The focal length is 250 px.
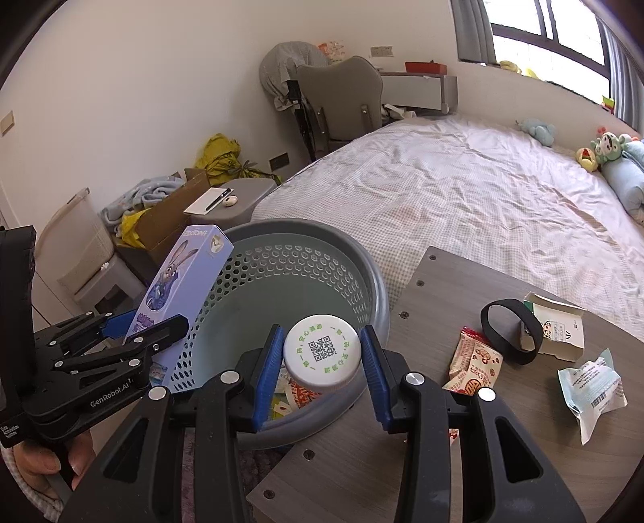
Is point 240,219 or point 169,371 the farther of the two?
point 240,219

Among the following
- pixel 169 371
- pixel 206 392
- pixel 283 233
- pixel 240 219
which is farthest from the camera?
pixel 240 219

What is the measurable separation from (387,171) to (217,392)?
2.240 feet

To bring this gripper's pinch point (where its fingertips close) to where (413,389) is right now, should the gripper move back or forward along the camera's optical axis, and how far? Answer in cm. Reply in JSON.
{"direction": "back", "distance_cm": 6.0}

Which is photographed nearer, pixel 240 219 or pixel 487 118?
pixel 240 219

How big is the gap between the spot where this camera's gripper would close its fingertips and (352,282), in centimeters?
15.6

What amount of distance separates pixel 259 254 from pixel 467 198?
1.586ft

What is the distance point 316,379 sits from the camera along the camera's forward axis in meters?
0.103

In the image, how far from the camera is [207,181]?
37.24 inches

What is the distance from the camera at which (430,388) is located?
0.068 m

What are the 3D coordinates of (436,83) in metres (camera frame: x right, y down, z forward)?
(0.562, -0.916, 0.862)

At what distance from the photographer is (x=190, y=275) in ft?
0.559

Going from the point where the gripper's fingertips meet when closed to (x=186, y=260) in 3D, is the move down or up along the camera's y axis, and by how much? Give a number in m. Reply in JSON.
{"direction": "up", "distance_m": 0.044}

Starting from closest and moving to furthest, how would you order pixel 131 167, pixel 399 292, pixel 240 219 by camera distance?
1. pixel 399 292
2. pixel 240 219
3. pixel 131 167

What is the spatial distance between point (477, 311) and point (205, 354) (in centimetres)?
34.6

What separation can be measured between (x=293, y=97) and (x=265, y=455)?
1578 mm

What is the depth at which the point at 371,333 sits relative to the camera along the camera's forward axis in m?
0.110

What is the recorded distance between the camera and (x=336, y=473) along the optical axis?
13.1 cm

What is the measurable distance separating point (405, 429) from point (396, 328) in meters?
0.152

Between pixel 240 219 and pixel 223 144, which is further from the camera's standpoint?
pixel 223 144

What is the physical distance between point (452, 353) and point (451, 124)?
4.126 ft

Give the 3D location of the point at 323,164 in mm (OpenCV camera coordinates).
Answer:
(4, -328, 727)

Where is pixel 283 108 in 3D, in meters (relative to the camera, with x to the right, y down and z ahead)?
(-0.235, -0.958, 1.237)

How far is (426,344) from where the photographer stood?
0.626 ft

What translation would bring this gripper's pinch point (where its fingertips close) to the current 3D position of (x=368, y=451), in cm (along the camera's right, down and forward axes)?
(3.2, 9.3, 1.0)

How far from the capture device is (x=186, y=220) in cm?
91.6

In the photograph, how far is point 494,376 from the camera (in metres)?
0.144
